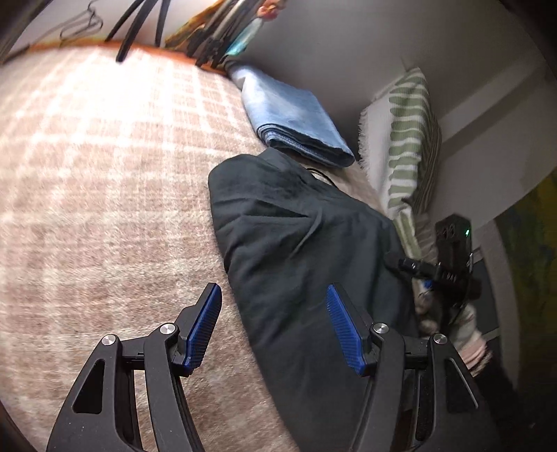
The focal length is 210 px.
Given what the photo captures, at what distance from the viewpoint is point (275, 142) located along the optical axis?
0.855ft

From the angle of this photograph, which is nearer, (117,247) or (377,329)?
(377,329)

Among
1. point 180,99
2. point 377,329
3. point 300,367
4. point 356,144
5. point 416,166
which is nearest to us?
point 377,329

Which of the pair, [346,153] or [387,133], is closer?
[346,153]

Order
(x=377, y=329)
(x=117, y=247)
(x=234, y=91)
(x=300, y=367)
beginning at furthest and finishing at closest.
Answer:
(x=234, y=91) > (x=300, y=367) > (x=117, y=247) > (x=377, y=329)

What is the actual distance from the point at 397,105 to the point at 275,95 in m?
0.407

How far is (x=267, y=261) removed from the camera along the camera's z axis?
15.2 cm

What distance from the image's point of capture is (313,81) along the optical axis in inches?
17.78

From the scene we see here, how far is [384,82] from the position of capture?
475 mm

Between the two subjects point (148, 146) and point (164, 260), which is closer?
point (164, 260)

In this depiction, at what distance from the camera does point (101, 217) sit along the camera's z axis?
0.104m

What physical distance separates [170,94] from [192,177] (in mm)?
139

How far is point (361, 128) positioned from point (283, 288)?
0.593 metres

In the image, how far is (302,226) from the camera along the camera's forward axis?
0.598 feet

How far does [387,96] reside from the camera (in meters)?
0.479

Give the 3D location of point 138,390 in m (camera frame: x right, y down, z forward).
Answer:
(-0.074, 0.086, 0.073)

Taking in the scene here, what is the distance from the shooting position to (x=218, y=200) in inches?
6.36

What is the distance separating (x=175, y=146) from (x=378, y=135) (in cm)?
56.8

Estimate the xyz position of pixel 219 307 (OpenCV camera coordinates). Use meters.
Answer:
(-0.030, 0.042, 0.108)

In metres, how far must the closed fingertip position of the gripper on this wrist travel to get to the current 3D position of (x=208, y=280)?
0.045

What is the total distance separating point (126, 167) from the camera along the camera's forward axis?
0.426ft

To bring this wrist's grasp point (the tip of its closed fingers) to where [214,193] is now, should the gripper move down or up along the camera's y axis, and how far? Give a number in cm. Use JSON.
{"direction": "up", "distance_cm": 6.5}

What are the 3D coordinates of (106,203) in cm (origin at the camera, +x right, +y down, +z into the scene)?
(-11.4, -1.9, 11.0)

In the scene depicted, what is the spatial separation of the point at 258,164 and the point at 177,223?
9.2 cm

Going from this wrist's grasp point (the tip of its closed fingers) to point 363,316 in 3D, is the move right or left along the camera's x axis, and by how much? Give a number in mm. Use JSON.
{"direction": "right", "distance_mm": 39}

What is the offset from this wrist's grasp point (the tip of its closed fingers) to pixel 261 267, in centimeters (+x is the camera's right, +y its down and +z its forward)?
(-0.9, -0.9, 1.7)

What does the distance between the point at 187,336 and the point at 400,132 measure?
0.683 metres
